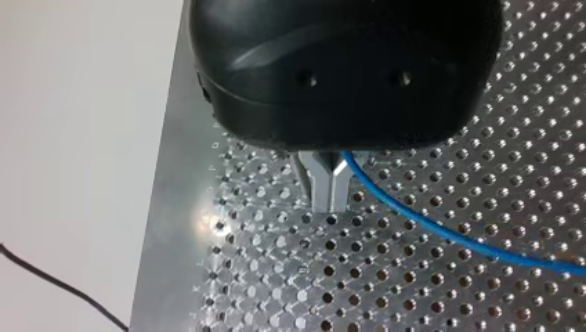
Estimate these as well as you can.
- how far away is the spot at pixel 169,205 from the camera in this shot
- The depth is 35.4 centimeters.
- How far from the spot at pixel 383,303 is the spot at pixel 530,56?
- That's roughly 24.0 centimeters.
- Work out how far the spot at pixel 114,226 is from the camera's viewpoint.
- The depth is 35.9 centimeters.
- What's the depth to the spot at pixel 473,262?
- Looks like 31.7 centimeters.
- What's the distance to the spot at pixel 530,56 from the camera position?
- Roughly 35.4 centimeters from the viewpoint.
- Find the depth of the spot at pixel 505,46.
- Maybe 35.9 centimeters.
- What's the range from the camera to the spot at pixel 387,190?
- Roughly 33.8 centimeters.
